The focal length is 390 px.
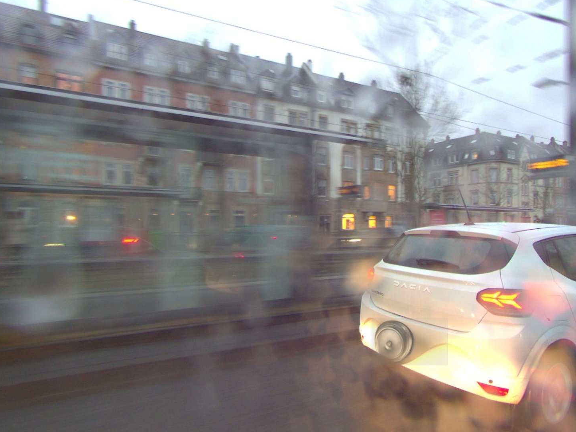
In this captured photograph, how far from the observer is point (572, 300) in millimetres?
2987

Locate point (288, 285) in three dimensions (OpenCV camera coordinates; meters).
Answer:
(0.00, 1.02, 5.99)

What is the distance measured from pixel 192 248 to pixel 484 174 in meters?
66.3

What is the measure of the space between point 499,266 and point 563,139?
9196mm

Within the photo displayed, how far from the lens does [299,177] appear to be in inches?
235

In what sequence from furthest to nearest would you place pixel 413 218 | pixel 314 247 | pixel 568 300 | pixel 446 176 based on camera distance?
1. pixel 446 176
2. pixel 413 218
3. pixel 314 247
4. pixel 568 300

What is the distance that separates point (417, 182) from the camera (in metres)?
7.58

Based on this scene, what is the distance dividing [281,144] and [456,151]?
68.3 m

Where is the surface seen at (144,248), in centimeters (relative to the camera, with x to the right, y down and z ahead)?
(-168, 36, 459)

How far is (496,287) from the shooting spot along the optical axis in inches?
104

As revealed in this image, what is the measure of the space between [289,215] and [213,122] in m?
1.85

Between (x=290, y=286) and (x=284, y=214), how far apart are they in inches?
40.9

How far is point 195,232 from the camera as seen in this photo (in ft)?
15.7

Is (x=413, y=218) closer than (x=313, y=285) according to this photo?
No

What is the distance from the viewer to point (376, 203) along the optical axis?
47.8 meters

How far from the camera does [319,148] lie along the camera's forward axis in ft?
18.8

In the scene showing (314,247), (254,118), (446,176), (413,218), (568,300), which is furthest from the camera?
(446,176)

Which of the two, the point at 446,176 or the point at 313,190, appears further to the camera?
the point at 446,176

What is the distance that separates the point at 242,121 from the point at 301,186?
1387mm

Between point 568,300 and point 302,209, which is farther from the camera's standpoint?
point 302,209

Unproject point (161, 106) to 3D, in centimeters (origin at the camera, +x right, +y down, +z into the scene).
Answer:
(-144, -120, 449)

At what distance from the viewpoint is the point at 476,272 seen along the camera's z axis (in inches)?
104

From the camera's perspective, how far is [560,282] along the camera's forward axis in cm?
296
